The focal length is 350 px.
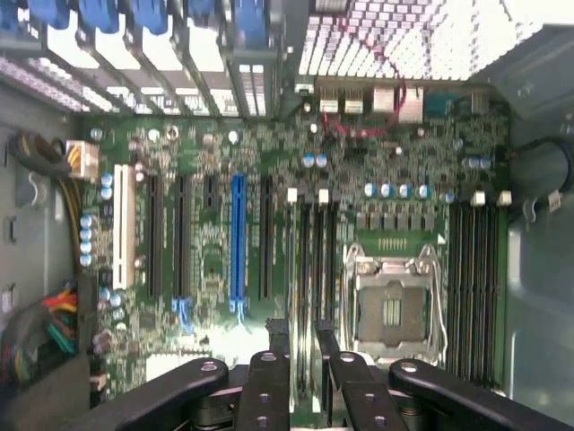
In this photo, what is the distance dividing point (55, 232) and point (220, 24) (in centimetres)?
18.2

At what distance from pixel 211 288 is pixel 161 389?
17.9 centimetres

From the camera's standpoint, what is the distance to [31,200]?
20.9cm

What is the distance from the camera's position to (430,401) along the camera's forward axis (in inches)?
3.67

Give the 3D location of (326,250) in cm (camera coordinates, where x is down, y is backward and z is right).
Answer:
(2.3, -26.5, 3.0)

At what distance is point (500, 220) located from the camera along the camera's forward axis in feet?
0.891

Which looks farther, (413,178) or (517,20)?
(413,178)

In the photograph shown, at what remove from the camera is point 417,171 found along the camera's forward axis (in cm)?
27.0

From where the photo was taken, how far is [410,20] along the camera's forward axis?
0.163 meters

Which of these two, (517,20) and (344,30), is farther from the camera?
(344,30)

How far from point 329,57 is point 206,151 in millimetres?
112

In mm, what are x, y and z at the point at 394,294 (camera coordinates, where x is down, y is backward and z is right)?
(56, -266, 81)

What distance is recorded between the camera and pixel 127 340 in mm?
261

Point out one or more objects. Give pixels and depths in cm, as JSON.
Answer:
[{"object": "processor socket", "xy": [390, 310], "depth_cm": 26.6}]

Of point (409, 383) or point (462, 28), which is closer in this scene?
point (409, 383)

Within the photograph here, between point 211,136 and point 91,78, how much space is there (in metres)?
0.090

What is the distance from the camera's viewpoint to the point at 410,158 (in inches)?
10.60

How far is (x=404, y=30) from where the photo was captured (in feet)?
0.560
